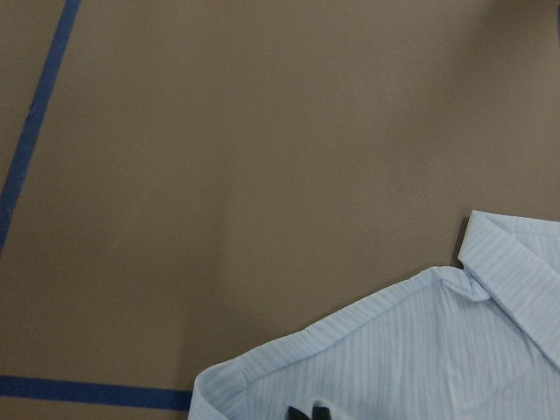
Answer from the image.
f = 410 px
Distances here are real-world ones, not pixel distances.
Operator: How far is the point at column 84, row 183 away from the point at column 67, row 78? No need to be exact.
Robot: 0.08 m or so.
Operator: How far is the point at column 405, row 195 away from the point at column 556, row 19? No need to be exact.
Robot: 0.24 m or so.
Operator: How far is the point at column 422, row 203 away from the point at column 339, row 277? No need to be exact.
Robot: 0.08 m or so.
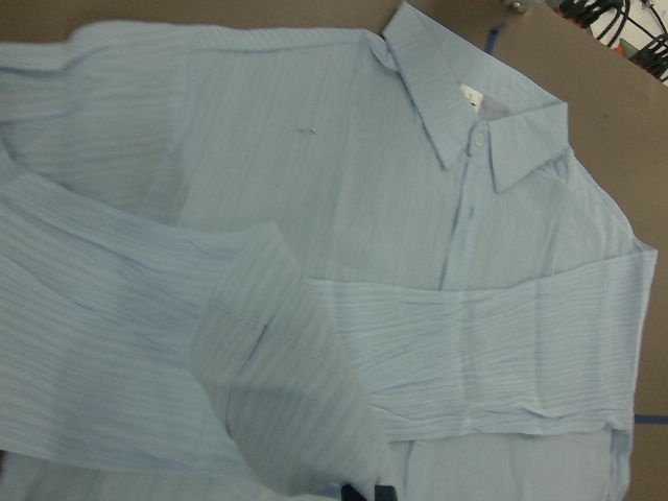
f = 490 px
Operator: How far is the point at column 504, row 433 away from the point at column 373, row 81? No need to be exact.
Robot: 0.32 m or so.
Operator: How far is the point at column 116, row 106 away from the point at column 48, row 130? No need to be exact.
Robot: 0.04 m or so.
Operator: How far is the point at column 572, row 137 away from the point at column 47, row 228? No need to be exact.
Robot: 0.48 m or so.
